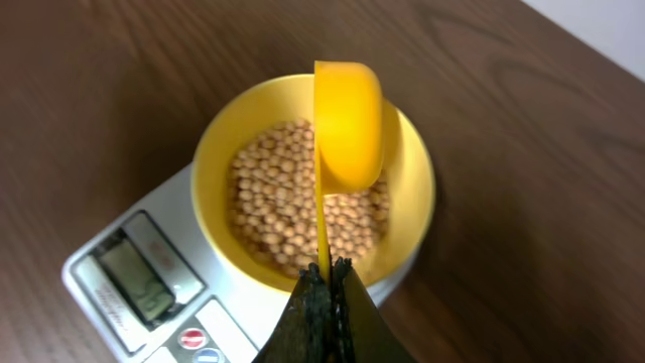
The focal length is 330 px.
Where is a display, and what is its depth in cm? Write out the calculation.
Position in the image: (144, 288)
Opposite edges: (122, 291), (150, 270)
Size in pixels = √((150 − 122)² + (291 − 270)²) = 35 px
Real size ≈ 2.0 cm
Distance = focal length × real size / size in pixels = 330 × 2.0 / 35 = 18.9 cm
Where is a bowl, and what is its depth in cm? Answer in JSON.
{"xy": [276, 102], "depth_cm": 19.5}
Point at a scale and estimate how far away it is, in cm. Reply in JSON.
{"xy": [175, 311], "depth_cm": 19.0}
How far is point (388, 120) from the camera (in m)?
0.18
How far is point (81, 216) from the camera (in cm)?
22.4
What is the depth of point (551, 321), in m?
0.23
